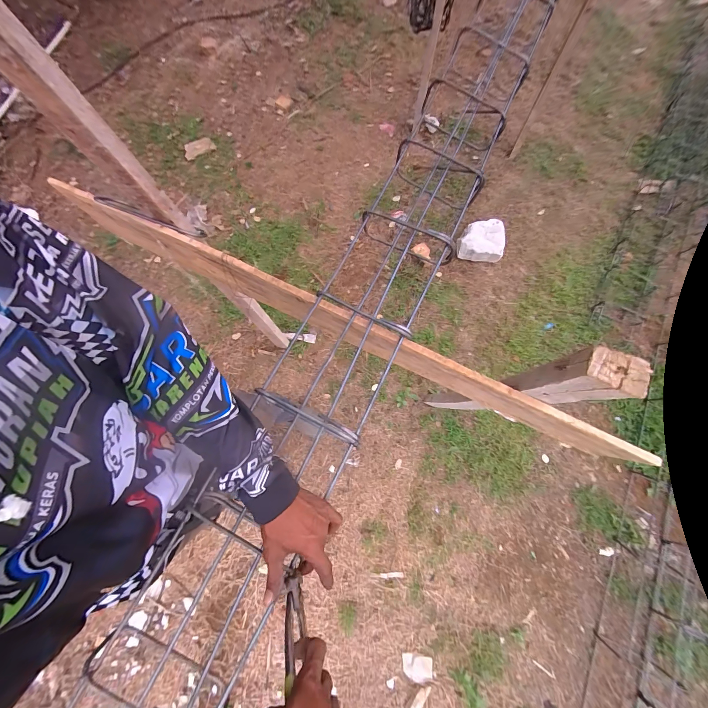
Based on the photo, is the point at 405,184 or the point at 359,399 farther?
the point at 405,184

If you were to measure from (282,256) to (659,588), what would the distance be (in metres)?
1.984

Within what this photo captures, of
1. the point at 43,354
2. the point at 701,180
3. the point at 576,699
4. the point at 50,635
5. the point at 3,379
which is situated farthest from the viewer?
the point at 701,180

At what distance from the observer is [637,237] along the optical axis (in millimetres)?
1430

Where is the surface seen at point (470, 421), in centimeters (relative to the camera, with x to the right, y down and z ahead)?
(48.6, 28.1, 125.0)

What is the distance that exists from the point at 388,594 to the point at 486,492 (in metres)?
0.514

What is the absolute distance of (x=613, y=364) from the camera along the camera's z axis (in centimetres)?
32.0

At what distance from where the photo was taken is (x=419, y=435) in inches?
48.92

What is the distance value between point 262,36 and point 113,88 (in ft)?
3.250

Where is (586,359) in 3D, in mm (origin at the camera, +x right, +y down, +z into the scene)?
(259, 6, 332)

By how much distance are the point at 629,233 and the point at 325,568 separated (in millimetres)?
1956

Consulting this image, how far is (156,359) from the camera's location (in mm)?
322

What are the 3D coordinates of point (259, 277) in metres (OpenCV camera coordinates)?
(-0.177, -0.143, 0.557)

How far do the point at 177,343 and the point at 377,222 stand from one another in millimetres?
1411

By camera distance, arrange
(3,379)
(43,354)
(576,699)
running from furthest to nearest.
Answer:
(576,699)
(43,354)
(3,379)

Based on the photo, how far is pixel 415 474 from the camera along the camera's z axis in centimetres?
119.5

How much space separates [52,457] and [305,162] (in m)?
1.749

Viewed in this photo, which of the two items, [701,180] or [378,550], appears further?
[701,180]

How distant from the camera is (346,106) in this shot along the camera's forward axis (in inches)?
67.10

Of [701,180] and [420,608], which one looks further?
[701,180]

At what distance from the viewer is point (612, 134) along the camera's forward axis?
1560mm

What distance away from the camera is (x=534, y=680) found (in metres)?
0.969

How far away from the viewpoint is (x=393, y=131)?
1694mm
